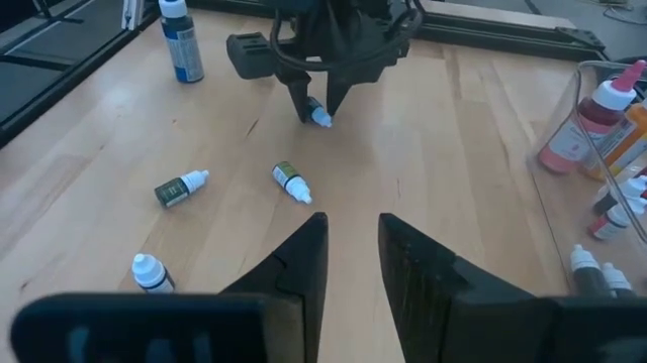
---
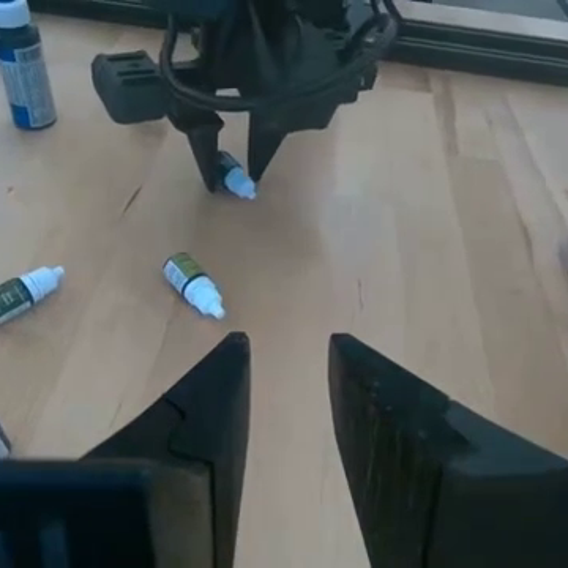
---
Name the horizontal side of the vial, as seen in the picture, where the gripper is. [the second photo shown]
Right
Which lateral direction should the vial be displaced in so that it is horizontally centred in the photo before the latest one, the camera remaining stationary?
Right
